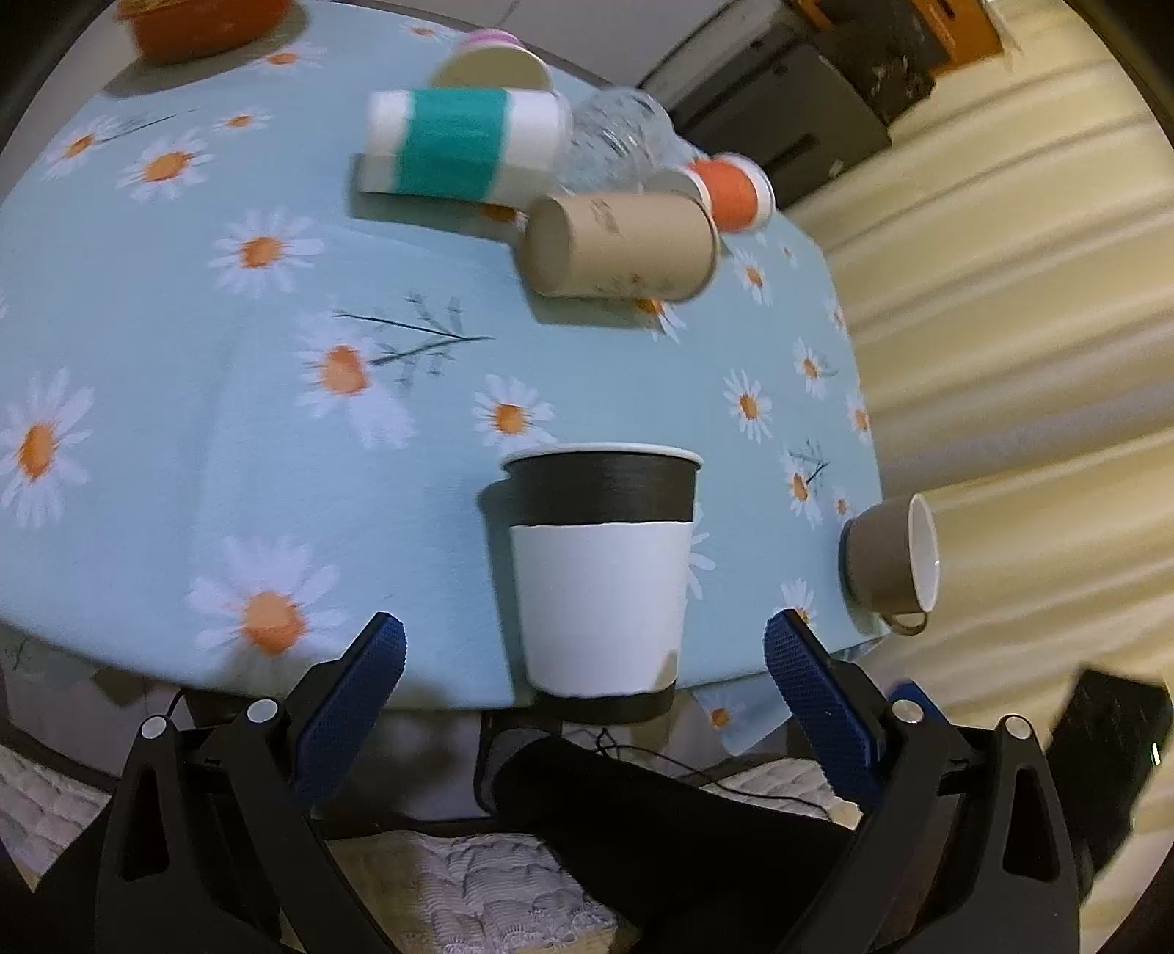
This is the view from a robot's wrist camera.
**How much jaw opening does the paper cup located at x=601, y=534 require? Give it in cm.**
5.9 centimetres

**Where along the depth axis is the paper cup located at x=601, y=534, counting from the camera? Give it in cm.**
13.8 centimetres

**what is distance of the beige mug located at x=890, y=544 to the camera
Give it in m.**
0.290 metres

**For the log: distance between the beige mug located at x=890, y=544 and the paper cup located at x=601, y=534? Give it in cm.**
27.4 centimetres

